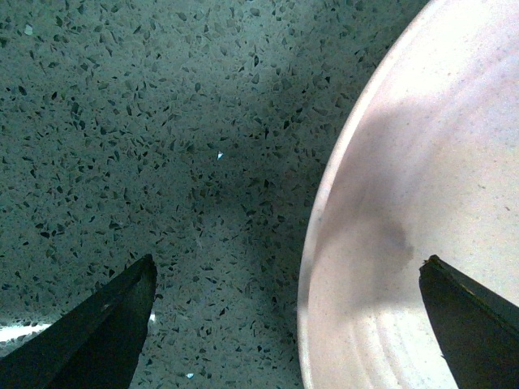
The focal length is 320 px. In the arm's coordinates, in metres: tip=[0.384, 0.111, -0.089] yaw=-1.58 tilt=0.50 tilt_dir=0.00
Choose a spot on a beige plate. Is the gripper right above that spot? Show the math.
Beige plate: pixel (420, 182)
Spot straight below the gripper: (287, 267)
Offset right in the picture: about 0.043 m
Offset up in the picture: about 0.027 m
Picture right, in the arm's axes = (cos(yaw), sin(yaw)) = (cos(-1.58), sin(-1.58)) = (-0.009, -1.000)
Picture up, in the arm's axes = (-sin(yaw), cos(yaw)) = (1.000, -0.009)
Move = offset right * picture right + offset up * picture up = 0.043 * (-0.009, -1.000) + 0.027 * (1.000, -0.009) = (0.027, -0.043) m
Target = tip + move = (0.384, 0.111) + (0.027, -0.043) = (0.411, 0.068) m
Length of the move = sqrt(0.027^2 + (-0.043)^2) = 0.051 m
Lined up (within 0.02 m)? 0.051 >= 0.02, so no
